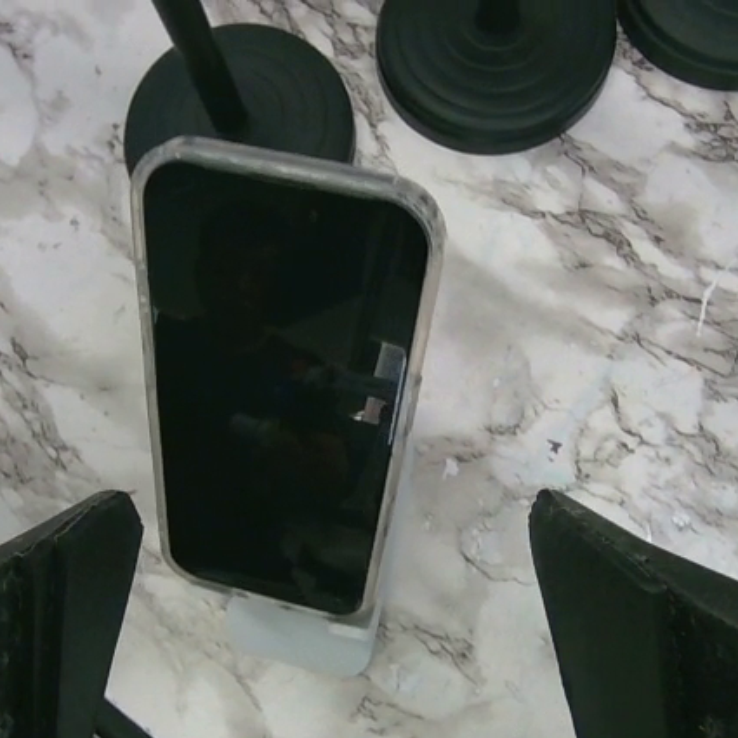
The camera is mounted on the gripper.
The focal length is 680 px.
find the forward offset of the phone at column 290, row 268 from the fingertips along the approach axis
Use millimetres. No need to be exact. Answer: 51 millimeters.
how far forward along the gripper's axis is the stand at column 487, row 77 relative to the finger tips
Use millimetres. No need to be exact. Answer: 239 millimeters.
Left or right: where is the stand at column 487, row 77 relative to the jaws? Answer: Right.
What's the left-right separation from the fingertips to the phone at column 290, row 268 in millimetres? No need to be exact. Answer: 9 millimeters to the left.
